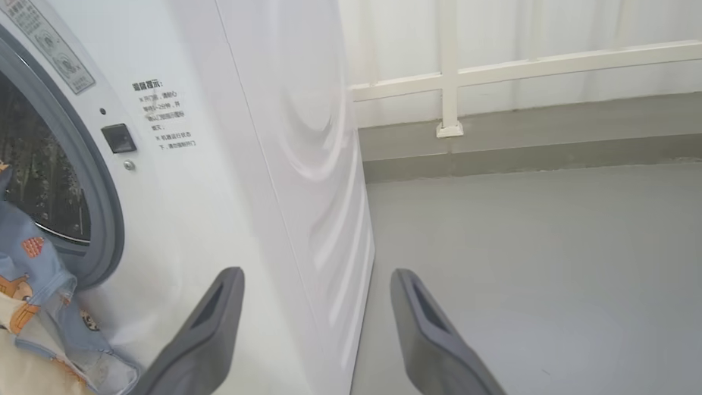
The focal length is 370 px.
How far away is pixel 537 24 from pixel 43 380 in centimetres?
122.7

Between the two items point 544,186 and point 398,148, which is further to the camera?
point 398,148

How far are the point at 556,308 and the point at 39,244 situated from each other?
751 millimetres

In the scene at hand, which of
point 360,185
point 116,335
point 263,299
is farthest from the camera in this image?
point 360,185

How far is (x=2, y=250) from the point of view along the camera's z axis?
0.327 m

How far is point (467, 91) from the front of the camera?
120.2cm

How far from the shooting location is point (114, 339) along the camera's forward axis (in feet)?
1.343

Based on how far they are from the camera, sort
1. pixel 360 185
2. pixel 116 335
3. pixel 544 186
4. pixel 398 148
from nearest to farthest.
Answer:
pixel 116 335 < pixel 360 185 < pixel 544 186 < pixel 398 148

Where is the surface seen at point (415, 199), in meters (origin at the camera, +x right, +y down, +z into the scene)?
(0.173, 0.006, 1.045)

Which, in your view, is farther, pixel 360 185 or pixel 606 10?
pixel 606 10

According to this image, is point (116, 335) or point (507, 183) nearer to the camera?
point (116, 335)

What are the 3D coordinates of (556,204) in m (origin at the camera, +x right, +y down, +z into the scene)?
(0.469, 0.019, 0.916)

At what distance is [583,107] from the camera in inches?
46.59

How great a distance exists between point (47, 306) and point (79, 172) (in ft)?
0.551

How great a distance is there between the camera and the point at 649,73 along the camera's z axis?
3.684ft

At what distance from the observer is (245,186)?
276mm

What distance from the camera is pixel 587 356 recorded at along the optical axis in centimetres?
56.6

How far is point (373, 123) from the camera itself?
1.266 m

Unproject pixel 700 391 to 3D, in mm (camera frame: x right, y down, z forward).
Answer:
(462, 256, 497)

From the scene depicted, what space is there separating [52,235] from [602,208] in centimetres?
104.1

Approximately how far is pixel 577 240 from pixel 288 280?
2.243 feet

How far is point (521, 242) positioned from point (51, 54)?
2.698 ft

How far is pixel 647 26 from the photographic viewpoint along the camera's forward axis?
3.354 ft
